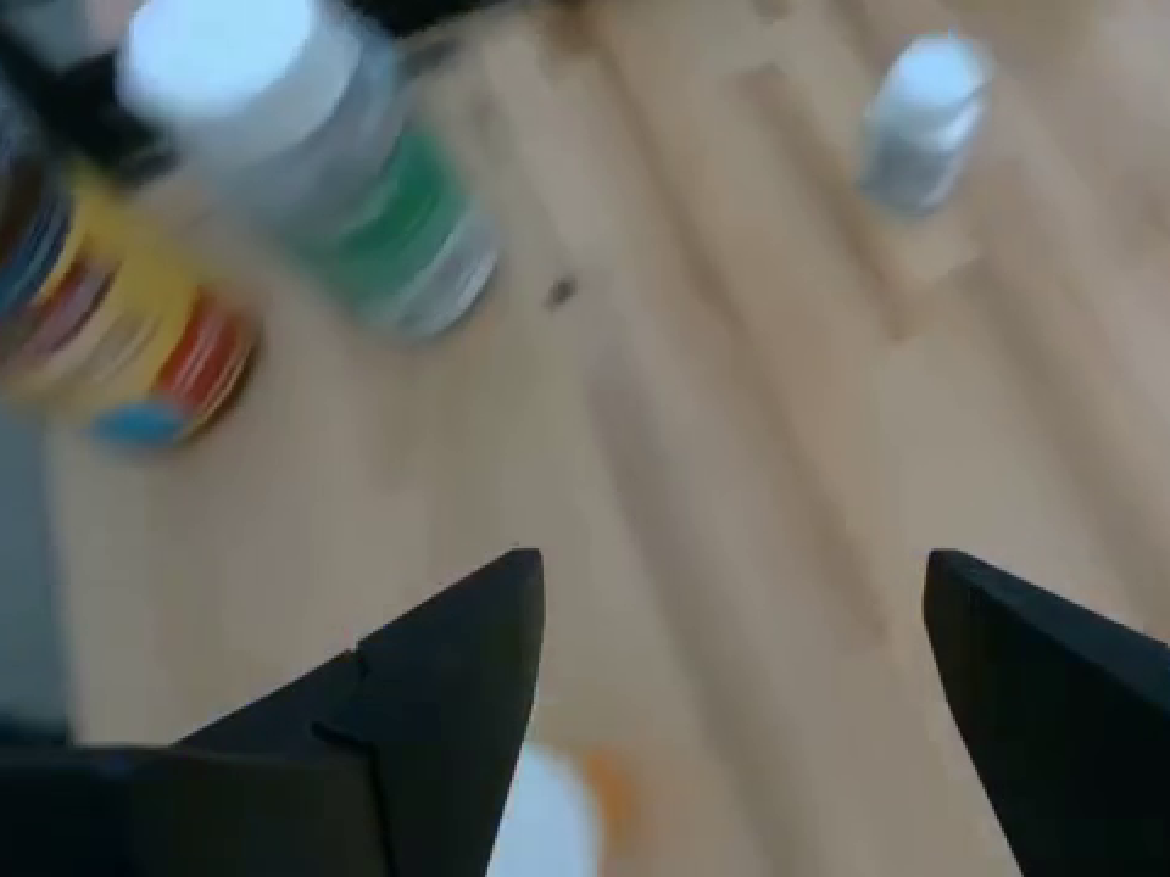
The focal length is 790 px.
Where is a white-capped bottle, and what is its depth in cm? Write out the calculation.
Pixel: (927, 108)
Endpoints: (875, 97), (971, 145)
Apparent size = sqrt((971 - 875)**2 + (145 - 97)**2) = 107 px
Real size ~ 5.4 cm
Depth = focal length * real size / apparent size = 790 * 5.4 / 107 = 39.9 cm
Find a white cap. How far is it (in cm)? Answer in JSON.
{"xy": [232, 64], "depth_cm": 18.2}
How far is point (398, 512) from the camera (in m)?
0.27
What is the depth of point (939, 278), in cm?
42.9
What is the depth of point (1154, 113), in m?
0.45
